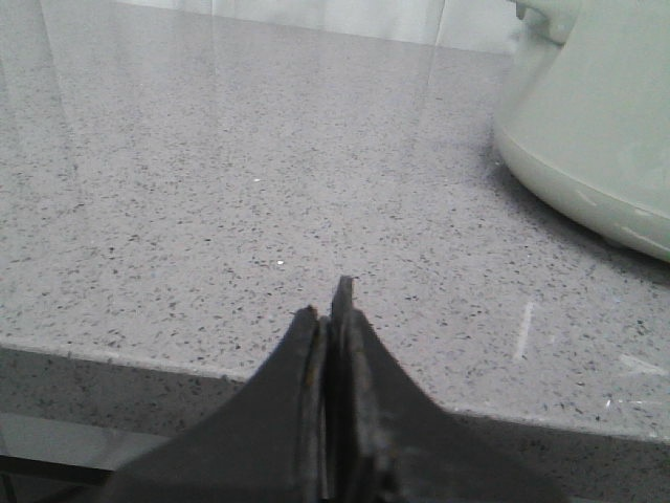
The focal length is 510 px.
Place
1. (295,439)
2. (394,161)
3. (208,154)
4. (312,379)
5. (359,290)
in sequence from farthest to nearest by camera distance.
(394,161) → (208,154) → (359,290) → (312,379) → (295,439)

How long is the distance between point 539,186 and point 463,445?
25.1cm

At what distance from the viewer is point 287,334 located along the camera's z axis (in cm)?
10.8

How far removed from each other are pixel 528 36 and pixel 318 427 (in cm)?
27.9

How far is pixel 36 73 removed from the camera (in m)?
0.432

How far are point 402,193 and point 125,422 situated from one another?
197mm

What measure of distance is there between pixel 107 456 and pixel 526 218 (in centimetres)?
24.6

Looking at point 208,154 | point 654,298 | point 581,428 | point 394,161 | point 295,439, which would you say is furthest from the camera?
point 394,161

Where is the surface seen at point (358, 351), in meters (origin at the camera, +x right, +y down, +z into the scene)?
(0.004, 0.023, 0.097)

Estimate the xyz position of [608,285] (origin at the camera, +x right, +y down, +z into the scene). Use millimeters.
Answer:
(134, 28, 254)

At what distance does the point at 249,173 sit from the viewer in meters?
0.317

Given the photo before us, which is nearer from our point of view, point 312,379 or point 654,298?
point 312,379

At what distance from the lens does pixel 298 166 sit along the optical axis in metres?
0.334

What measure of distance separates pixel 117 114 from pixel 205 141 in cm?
7.7

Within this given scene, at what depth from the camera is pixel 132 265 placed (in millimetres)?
227

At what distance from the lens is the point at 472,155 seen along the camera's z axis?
0.384m

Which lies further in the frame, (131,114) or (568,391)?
(131,114)

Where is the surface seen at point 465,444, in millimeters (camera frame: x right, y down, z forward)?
(16, 27, 66)

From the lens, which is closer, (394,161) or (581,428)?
(581,428)

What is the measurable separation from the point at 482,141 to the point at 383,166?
0.107 m

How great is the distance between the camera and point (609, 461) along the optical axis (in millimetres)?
180

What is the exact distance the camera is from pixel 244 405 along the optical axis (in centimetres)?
7.6

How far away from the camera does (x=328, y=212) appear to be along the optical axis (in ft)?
0.939
